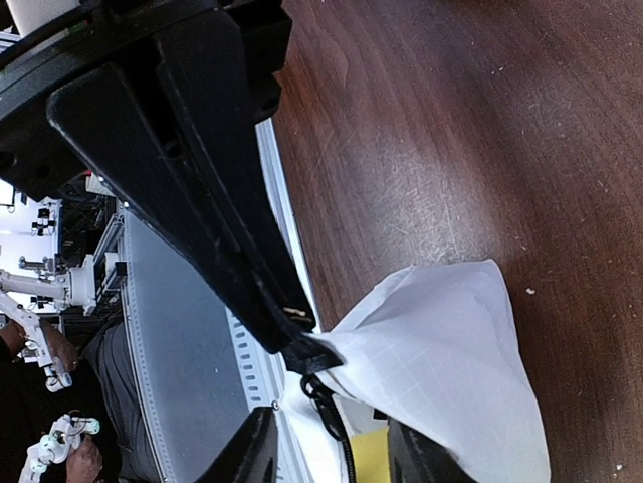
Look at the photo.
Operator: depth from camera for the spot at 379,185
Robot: Its depth is about 0.23 m.
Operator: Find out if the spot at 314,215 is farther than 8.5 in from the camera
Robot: Yes.
